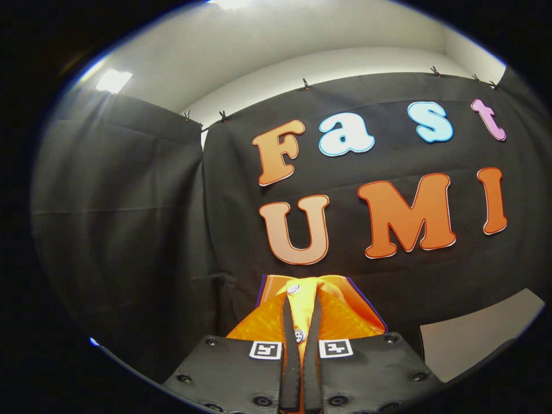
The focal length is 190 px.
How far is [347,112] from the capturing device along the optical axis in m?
0.779

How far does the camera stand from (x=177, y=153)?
0.978 meters

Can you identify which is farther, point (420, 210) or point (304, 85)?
point (304, 85)

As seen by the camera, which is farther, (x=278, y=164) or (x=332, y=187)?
(x=278, y=164)

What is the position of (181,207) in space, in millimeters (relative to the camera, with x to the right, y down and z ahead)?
(-501, -3, 914)

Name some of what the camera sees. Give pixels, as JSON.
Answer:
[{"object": "orange shirt", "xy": [302, 310]}]

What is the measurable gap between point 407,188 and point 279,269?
0.704m

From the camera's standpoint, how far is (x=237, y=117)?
117.2 centimetres

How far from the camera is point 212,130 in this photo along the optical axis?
4.037 feet

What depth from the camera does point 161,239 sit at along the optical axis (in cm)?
75.9

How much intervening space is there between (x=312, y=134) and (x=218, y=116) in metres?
0.898

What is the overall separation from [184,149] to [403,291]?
4.650ft

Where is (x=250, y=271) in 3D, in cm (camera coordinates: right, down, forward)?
(-13.9, 38.3, 92.7)

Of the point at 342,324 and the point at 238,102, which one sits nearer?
the point at 342,324

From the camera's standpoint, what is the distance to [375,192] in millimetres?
663

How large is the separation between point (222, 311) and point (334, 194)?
2.944 feet

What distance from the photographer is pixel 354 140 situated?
2.445 feet

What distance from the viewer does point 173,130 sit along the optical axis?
3.179 ft
